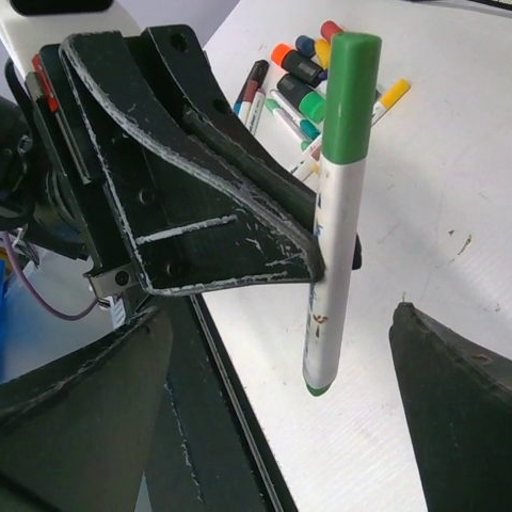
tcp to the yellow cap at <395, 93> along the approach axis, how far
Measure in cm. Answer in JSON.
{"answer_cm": 32.3}
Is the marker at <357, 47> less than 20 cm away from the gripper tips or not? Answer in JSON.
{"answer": true}
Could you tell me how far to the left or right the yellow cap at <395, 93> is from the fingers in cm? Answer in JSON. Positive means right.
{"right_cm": 10.7}
